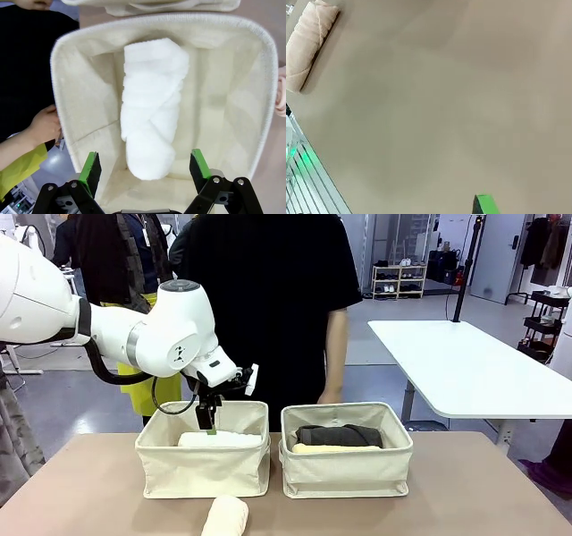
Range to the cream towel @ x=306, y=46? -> About 678 millimetres.
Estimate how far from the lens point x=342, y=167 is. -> About 465 millimetres.
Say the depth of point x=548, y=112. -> About 262 millimetres.
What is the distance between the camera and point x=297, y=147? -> About 988 millimetres.
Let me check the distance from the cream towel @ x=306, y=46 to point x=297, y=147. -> About 435 millimetres.
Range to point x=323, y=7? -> About 670 millimetres.
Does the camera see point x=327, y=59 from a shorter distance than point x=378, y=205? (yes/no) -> No.
